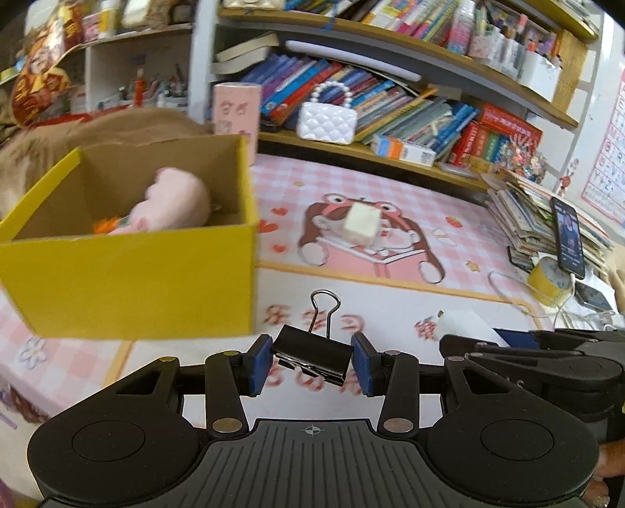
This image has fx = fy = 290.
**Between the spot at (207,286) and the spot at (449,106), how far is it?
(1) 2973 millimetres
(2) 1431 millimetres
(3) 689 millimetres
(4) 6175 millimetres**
(3)

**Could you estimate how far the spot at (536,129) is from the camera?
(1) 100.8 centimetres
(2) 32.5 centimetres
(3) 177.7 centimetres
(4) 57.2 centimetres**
(4)

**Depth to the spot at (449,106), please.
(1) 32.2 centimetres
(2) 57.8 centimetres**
(2)

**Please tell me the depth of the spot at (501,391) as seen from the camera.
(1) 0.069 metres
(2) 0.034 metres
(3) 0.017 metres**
(1)

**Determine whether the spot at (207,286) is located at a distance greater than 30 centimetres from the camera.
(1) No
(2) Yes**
(1)

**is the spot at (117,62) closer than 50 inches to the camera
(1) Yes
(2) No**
(1)

